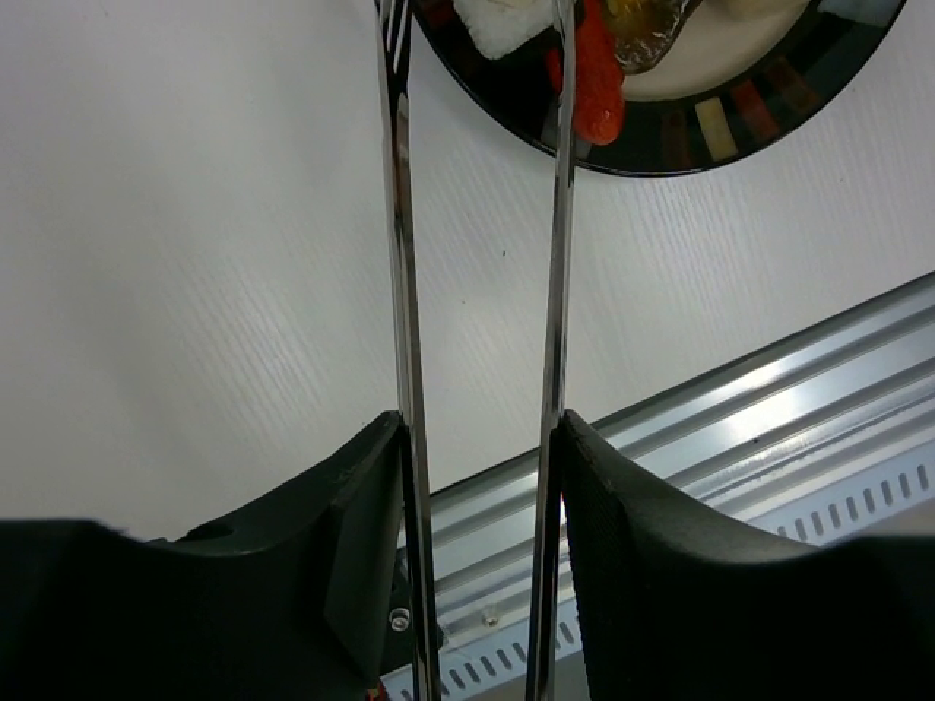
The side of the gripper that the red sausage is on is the right.
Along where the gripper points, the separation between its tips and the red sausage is 144 mm.
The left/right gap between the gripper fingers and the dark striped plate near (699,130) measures 97 mm right.
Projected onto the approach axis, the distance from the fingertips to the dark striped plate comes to 156 mm.
